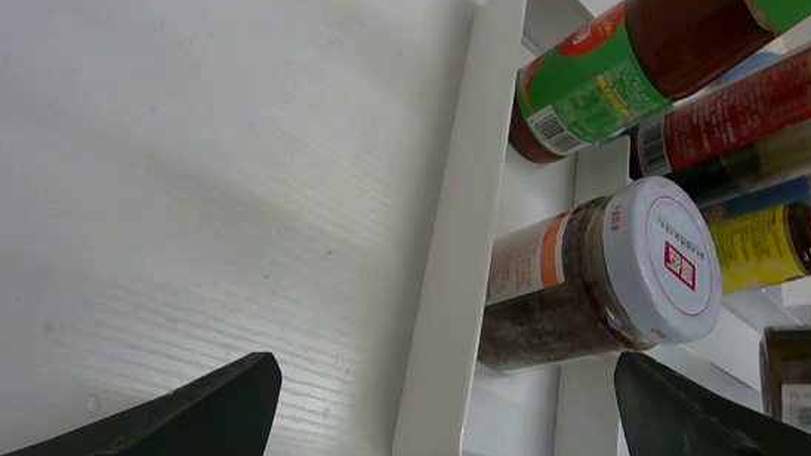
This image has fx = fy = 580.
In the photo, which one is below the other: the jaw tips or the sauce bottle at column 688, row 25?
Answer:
The jaw tips.
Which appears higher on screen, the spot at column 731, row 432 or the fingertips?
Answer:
The fingertips.
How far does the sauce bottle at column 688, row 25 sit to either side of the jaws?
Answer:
9.7 cm to the right.
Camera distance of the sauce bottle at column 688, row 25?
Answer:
23.3 cm.
